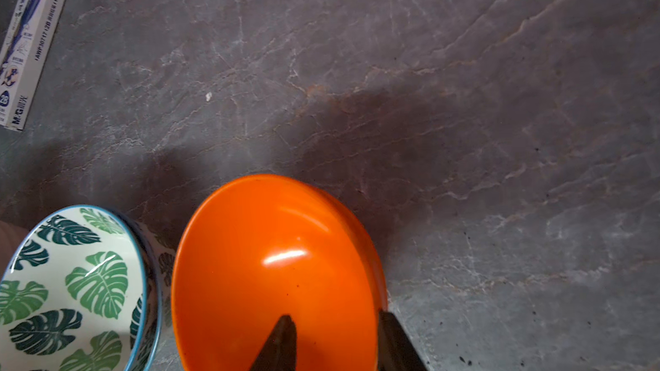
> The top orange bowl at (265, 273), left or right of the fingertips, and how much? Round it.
Left: 4 centimetres
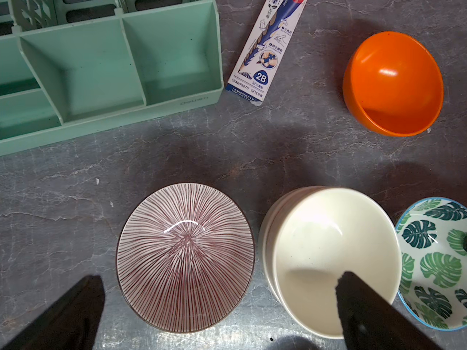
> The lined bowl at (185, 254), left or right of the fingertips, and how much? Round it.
Left: 3 centimetres
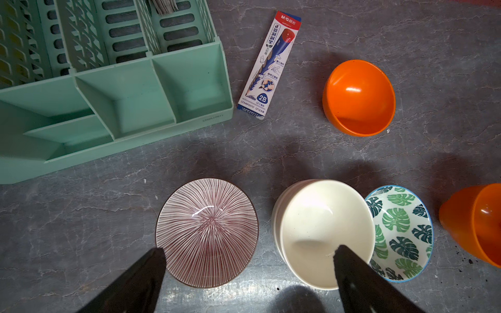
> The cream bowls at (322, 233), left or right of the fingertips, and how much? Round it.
Right: 10 centimetres
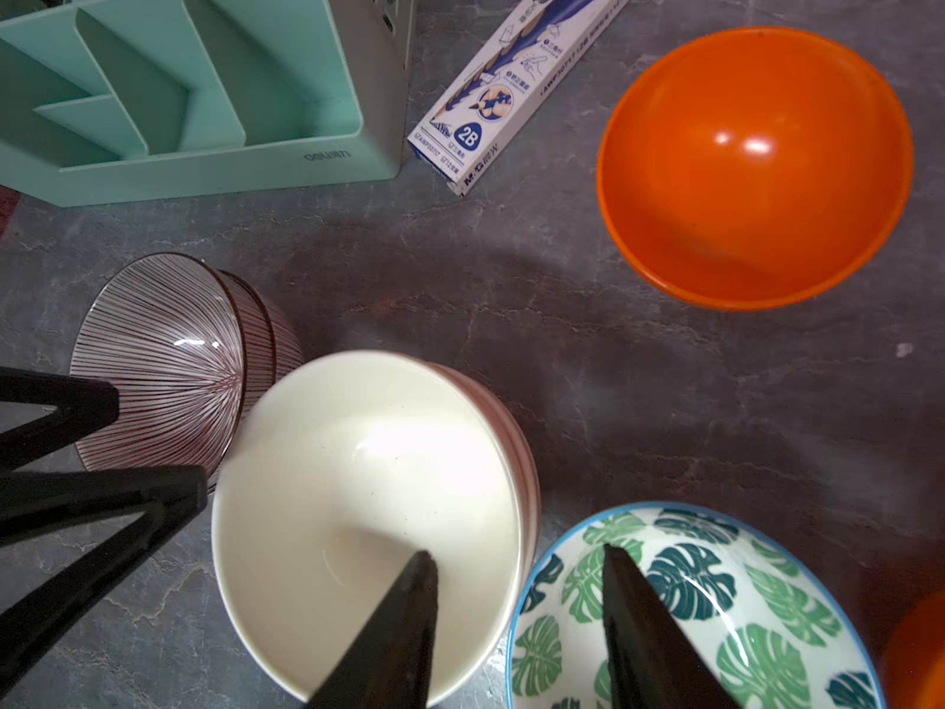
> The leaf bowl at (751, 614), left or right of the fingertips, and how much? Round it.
Right: 10 centimetres
